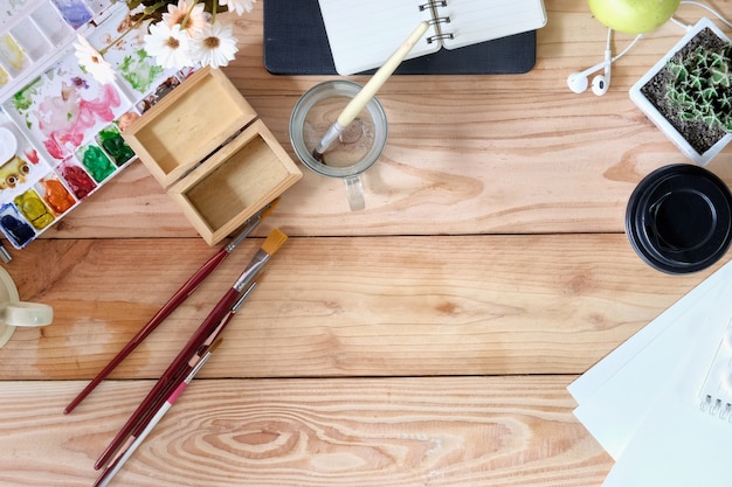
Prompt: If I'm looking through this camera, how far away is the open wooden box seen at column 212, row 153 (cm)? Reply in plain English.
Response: The camera is 92.8 centimeters from the open wooden box seen at column 212, row 153.

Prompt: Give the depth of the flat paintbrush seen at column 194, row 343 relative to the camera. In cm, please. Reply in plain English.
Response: It's roughly 94.5 centimeters from the lens.

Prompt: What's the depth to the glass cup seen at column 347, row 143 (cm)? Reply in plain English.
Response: About 95.4 centimeters from the camera.

